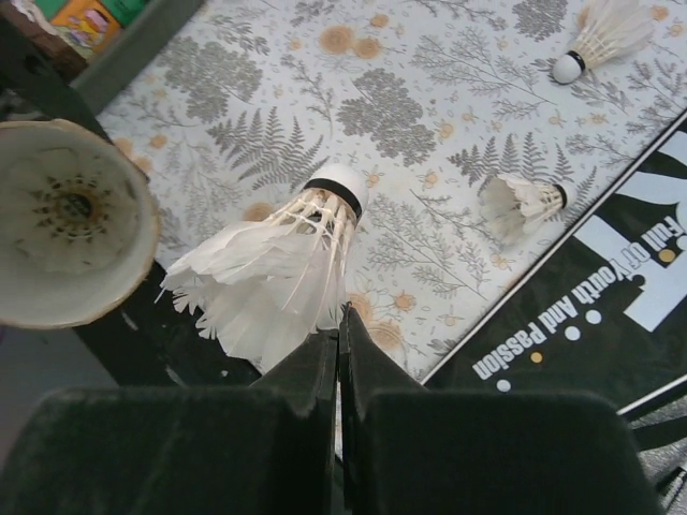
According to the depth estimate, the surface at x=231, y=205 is 19 inches from the camera.
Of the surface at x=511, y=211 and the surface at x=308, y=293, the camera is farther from the surface at x=511, y=211.
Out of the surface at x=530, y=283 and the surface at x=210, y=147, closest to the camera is the surface at x=530, y=283.
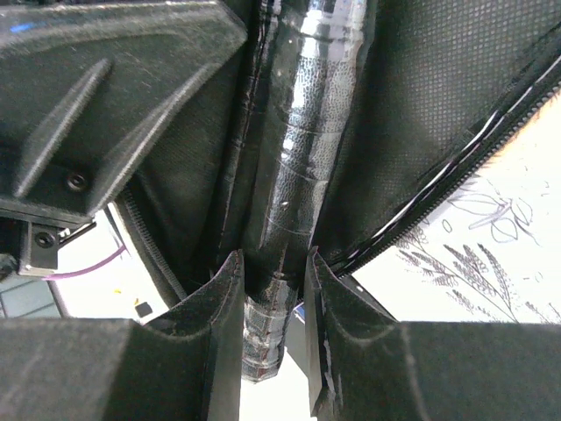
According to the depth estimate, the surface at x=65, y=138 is 4 inches from the camera.
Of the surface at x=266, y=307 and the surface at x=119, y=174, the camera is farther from the surface at x=266, y=307.
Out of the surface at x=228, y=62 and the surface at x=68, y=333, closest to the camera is the surface at x=68, y=333.
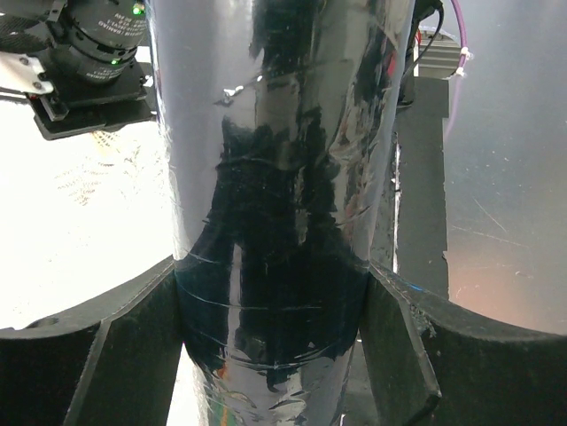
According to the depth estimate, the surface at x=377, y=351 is 4 inches from the camera.
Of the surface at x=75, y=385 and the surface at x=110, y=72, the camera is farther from the surface at x=110, y=72.
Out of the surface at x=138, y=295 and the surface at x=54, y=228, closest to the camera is the surface at x=138, y=295.
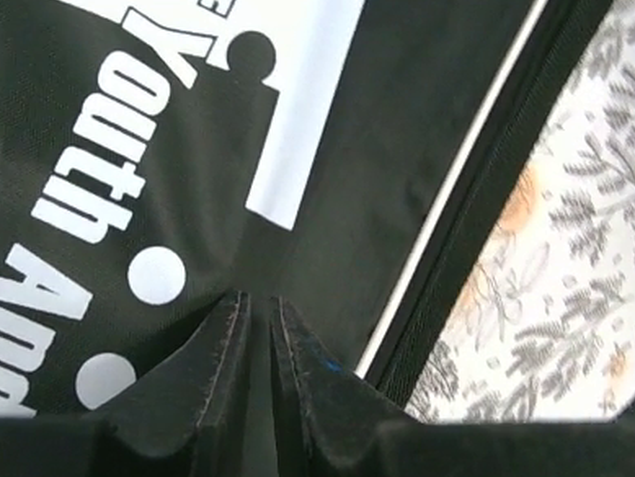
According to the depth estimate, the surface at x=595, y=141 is 10 inches from the camera.
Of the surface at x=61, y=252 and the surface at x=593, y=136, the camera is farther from the surface at x=593, y=136.
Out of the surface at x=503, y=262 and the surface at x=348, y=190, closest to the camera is the surface at x=348, y=190.
